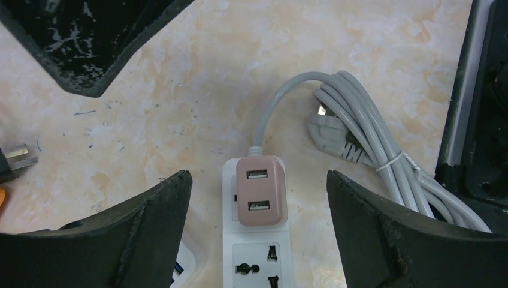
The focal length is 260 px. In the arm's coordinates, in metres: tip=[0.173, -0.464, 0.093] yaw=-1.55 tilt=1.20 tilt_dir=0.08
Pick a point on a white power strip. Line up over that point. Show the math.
White power strip: pixel (256, 246)
Where the gripper would land: (258, 177)
Gap right in the image ≈ -0.008 m
Gap up in the image ≈ -0.039 m
Image right, in the arm's axes = (cos(yaw), sin(yaw)) = (cos(-1.55), sin(-1.55)) = (0.021, -1.000)
Image up, in the arm's axes = (-sin(yaw), cos(yaw)) = (1.000, 0.021)
Move = gap right * image right + gap up * image up = -0.008 * (0.021, -1.000) + (-0.039) * (1.000, 0.021) = (-0.039, 0.007) m
Target = tip + move = (0.173, -0.464) + (-0.039, 0.007) = (0.134, -0.457) m
Length of the move = sqrt((-0.039)^2 + 0.007^2) = 0.040 m
Already lined up (within 0.02 m)? 0.040 >= 0.02, so no
